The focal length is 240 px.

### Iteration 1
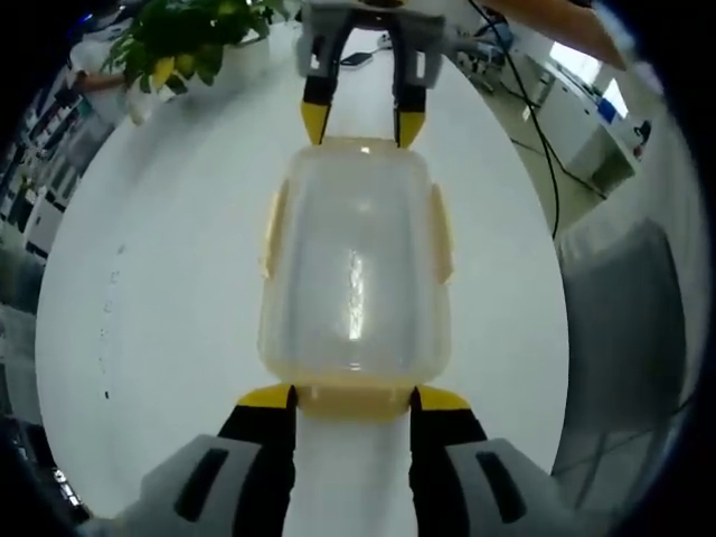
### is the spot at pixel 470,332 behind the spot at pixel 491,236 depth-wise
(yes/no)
no

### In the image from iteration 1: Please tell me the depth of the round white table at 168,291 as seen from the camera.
The estimated depth of the round white table at 168,291 from the camera is 20.0 cm.


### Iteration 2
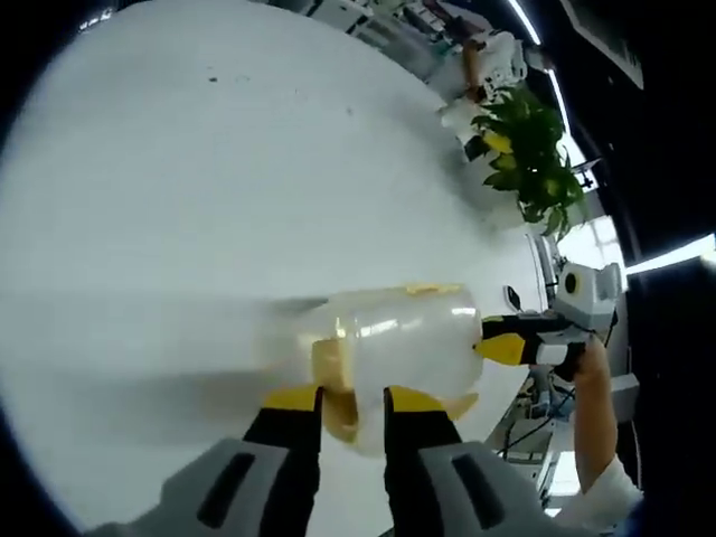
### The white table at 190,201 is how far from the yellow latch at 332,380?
A string stretched from the yellow latch at 332,380 to the white table at 190,201 would measure 16.9 cm.

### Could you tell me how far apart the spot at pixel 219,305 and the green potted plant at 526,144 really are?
The direct distance between the spot at pixel 219,305 and the green potted plant at 526,144 works out to 54.6 cm.


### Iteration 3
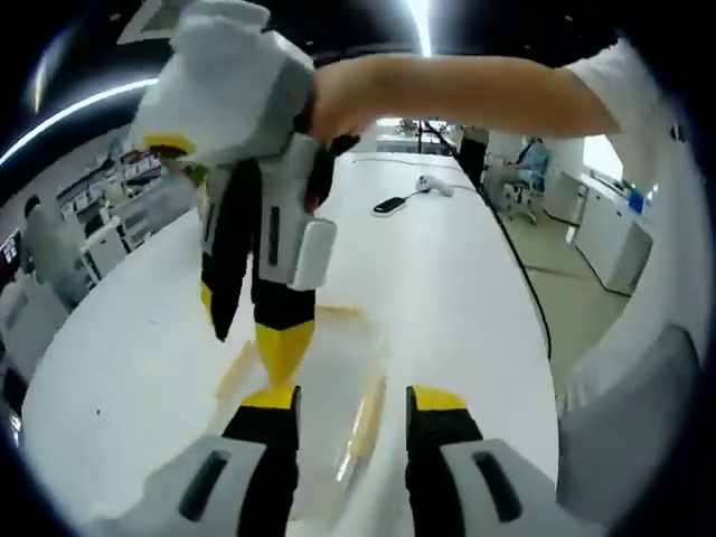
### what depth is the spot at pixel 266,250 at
The spot at pixel 266,250 is at a depth of 10.1 cm.


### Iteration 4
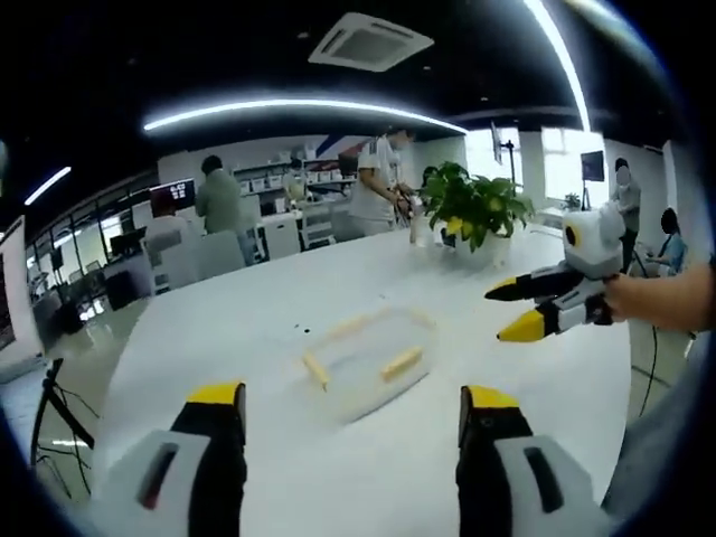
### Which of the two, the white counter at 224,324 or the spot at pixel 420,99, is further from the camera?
Of the white counter at 224,324 and the spot at pixel 420,99, the more remote from the camera is the spot at pixel 420,99.

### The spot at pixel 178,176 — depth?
Seen from the camera, the spot at pixel 178,176 lies at a depth of 382.0 cm.

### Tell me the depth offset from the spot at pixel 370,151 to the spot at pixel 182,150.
From the camera, the spot at pixel 182,150 is more distant than the spot at pixel 370,151 by 230.7 cm.

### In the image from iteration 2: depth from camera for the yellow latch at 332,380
The range from the camera to the yellow latch at 332,380 is 11.2 cm.

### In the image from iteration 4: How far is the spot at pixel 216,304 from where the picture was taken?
Along the camera's viewing axis, the spot at pixel 216,304 is 62.2 cm out.

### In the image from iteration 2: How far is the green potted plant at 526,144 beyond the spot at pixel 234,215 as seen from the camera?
Depth-wise, the green potted plant at 526,144 exceeds the spot at pixel 234,215 by 14.3 cm.

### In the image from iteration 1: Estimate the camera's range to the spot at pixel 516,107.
Relative to the camera, the spot at pixel 516,107 sits at a depth of 177.9 cm.

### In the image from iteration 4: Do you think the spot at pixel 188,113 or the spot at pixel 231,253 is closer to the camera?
Comparing how far the spot at pixel 188,113 and the spot at pixel 231,253 are from the camera, the nearer is the spot at pixel 231,253.

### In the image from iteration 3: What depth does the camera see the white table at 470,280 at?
Seen from the camera, the white table at 470,280 lies at a depth of 34.1 cm.

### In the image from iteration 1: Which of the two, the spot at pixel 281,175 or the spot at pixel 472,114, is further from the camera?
Ranking the spot at pixel 281,175 and the spot at pixel 472,114 by depth, the farther comes out as the spot at pixel 472,114.

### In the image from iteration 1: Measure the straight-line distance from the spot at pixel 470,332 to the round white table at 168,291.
The real-world distance between the spot at pixel 470,332 and the round white table at 168,291 is approximately 31.3 cm.

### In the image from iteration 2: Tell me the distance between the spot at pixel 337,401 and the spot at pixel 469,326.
The Euclidean distance from the spot at pixel 337,401 to the spot at pixel 469,326 measures 14.0 cm.

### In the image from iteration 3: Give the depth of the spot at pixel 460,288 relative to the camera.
Measured from the camera, the spot at pixel 460,288 is 33.0 cm away.

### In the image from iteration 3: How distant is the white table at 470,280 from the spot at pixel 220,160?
The Euclidean distance from the spot at pixel 220,160 to the white table at 470,280 measures 35.7 cm.

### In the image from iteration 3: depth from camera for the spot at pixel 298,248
Looking through the camera, the spot at pixel 298,248 is about 9.5 cm away.

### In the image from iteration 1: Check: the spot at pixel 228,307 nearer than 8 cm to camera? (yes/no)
no

